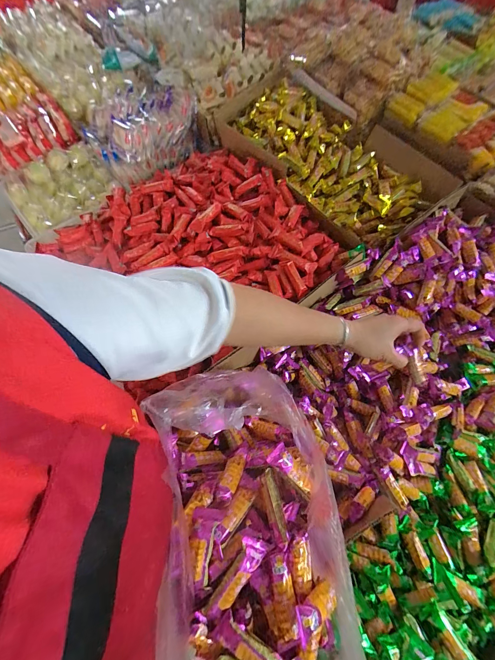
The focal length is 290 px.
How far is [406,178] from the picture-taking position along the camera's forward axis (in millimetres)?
707

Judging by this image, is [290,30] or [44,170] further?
[290,30]

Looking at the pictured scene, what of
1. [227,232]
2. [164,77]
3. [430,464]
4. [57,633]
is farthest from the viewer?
[164,77]

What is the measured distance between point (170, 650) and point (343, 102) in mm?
1019

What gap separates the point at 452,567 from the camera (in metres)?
0.446

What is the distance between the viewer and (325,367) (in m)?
0.603

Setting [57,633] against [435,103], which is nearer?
[57,633]

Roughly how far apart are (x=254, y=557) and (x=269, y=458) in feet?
0.323

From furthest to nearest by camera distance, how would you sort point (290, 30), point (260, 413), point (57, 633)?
1. point (290, 30)
2. point (260, 413)
3. point (57, 633)

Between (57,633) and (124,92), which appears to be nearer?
(57,633)

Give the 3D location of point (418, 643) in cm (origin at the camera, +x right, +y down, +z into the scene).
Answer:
(20.2, 37.0, 34.7)

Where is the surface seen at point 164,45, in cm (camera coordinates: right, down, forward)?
(-25.8, -88.6, 91.6)

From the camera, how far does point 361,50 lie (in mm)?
692

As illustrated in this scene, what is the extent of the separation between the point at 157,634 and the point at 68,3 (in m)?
1.858

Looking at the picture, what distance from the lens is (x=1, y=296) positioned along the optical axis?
0.172 metres

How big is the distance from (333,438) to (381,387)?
0.142 metres

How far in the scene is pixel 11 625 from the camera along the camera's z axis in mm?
159

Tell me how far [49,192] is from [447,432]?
1201 mm

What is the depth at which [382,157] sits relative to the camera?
736mm

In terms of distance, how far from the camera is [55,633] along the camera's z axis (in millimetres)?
171

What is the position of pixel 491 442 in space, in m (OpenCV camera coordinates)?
(0.429, 0.197, 0.516)

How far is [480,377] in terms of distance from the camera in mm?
568

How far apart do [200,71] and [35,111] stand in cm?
57.8
